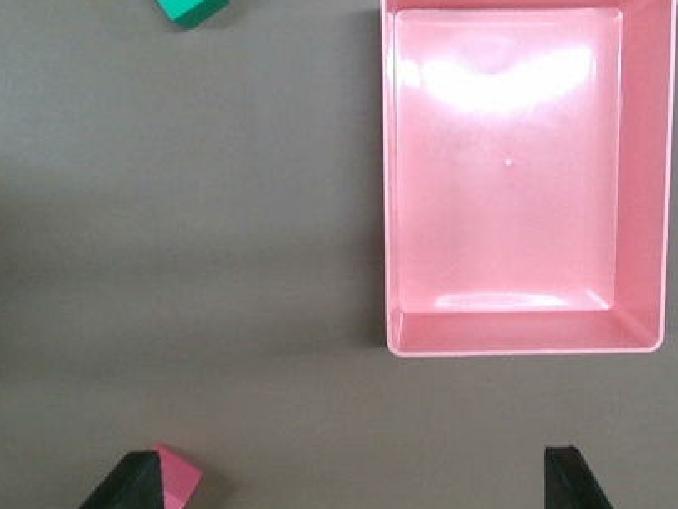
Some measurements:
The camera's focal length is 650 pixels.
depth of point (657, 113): 0.535 m
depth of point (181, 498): 0.673 m
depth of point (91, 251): 0.680 m
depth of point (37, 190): 0.673 m
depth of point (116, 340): 0.697 m
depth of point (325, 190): 0.646 m
